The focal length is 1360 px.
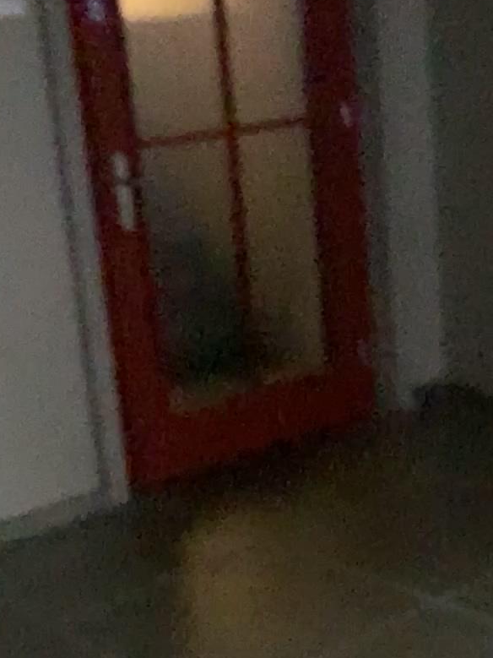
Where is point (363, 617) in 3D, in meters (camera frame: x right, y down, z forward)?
(0.29, 0.71, 3.31)

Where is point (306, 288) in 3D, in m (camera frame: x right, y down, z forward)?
(0.22, -0.15, 5.01)

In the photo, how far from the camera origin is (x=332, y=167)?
16.0 feet

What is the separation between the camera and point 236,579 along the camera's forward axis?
11.9ft

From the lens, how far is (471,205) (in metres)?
4.97

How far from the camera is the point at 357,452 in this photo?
4558mm

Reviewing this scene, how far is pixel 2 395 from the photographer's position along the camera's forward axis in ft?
13.3

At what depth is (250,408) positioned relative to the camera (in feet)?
15.5

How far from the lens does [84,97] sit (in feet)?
13.6

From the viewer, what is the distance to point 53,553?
12.8ft

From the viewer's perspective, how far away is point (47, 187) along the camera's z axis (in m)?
4.11
